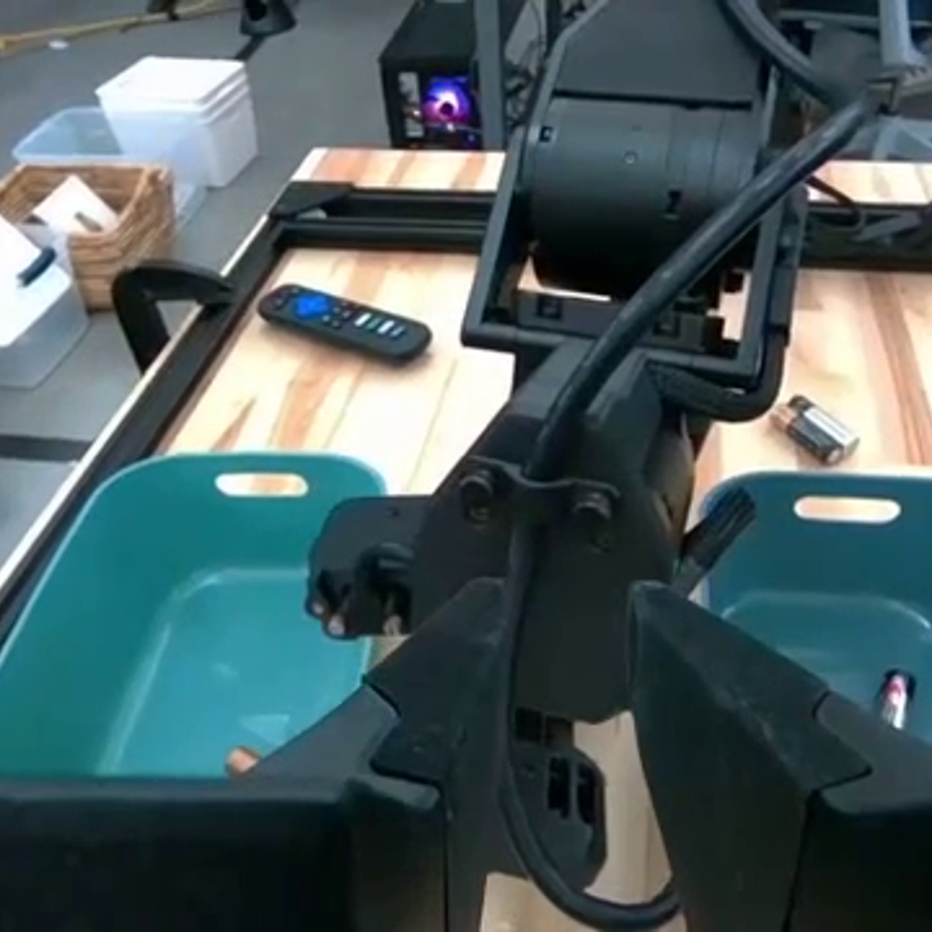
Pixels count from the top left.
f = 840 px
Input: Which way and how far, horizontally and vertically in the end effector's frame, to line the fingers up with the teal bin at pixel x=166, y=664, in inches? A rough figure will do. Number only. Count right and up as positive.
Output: (-7, -7)
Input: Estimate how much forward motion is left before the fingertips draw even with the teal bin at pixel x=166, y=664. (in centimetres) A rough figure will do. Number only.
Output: 27
